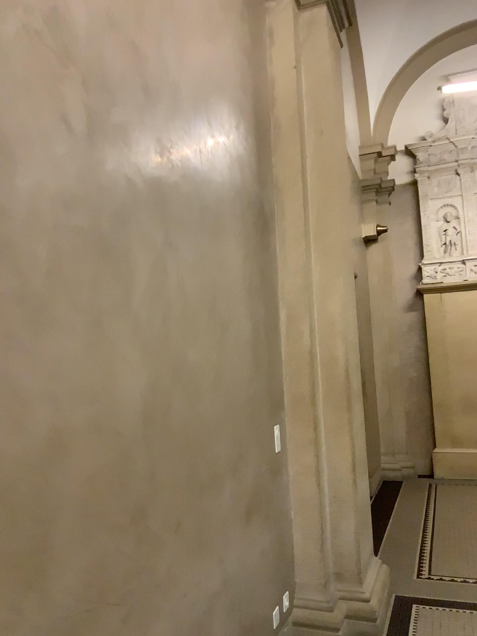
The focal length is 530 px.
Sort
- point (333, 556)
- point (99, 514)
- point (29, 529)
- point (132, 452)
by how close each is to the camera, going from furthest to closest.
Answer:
point (333, 556), point (132, 452), point (99, 514), point (29, 529)

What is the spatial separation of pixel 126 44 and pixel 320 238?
6.08 ft

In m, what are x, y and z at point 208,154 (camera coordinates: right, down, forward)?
(-0.14, -0.73, 2.38)

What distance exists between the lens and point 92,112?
60.9 inches

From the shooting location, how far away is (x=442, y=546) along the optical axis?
4418 mm

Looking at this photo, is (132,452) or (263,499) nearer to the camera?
(132,452)

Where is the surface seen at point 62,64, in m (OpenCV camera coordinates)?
(-0.48, -0.68, 1.43)

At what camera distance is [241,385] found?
2.54 m

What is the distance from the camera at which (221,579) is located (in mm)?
2152

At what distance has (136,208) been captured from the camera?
1751mm

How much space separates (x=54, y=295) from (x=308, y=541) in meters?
2.39

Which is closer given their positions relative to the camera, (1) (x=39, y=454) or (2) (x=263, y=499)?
(1) (x=39, y=454)

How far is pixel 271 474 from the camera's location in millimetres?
2934

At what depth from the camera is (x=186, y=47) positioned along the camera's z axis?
2.23 meters

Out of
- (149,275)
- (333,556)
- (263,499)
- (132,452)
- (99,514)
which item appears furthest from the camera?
(333,556)

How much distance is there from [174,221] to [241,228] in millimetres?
764

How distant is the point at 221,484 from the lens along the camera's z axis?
2229 mm

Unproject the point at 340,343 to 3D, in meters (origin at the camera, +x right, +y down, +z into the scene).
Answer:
(0.65, 0.17, 3.39)

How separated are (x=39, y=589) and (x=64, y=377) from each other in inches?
19.0

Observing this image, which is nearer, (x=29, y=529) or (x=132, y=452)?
(x=29, y=529)

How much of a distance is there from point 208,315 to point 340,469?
166 centimetres

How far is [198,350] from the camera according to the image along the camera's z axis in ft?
6.95

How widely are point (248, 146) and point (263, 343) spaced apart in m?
1.10
